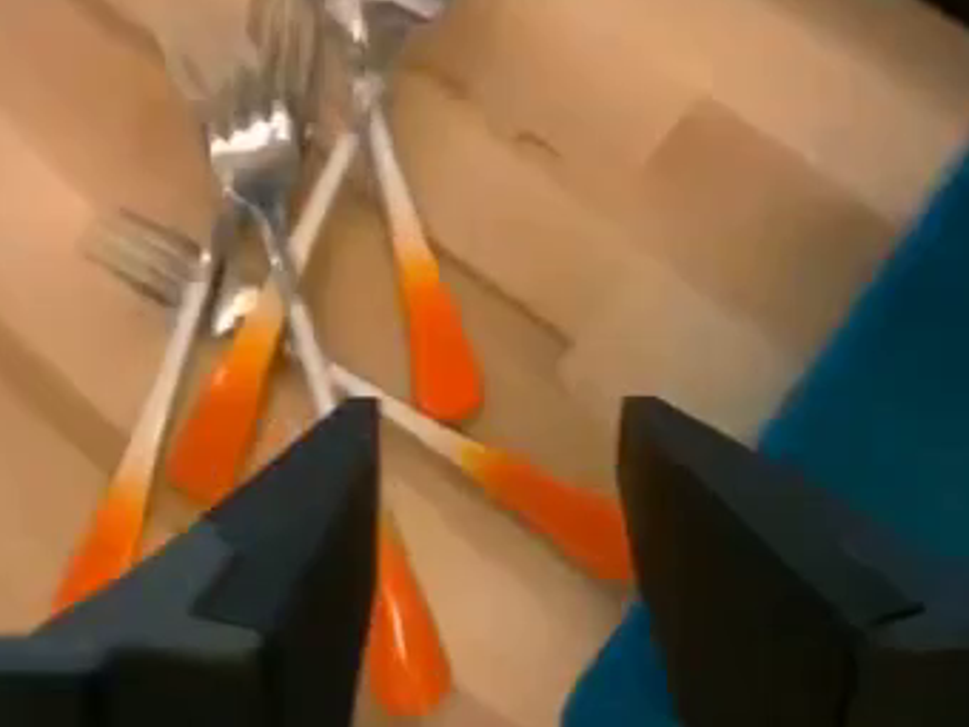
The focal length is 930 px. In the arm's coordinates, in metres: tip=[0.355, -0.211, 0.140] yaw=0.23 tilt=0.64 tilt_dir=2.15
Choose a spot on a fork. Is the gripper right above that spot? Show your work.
Fork: at (574, 517)
Going straight down, the gripper lands at: (604, 487)
Gap right in the picture ≈ -0.009 m
Gap up in the picture ≈ -0.007 m
Picture right, in the arm's axes = (cos(yaw), sin(yaw)) = (cos(0.23), sin(0.23)) = (0.974, 0.228)
Picture up, in the arm's axes = (-sin(yaw), cos(yaw)) = (-0.228, 0.974)
Move = gap right · picture right + gap up · picture up = -0.009 · (0.974, 0.228) + (-0.007) · (-0.228, 0.974) = (-0.007, -0.009) m
Target = tip + move = (0.355, -0.211) + (-0.007, -0.009) = (0.348, -0.220) m
Length of the move = √((-0.007)² + (-0.009)²) = 0.011 m
Lined up (within 0.02 m)? 0.011 < 0.02, so yes
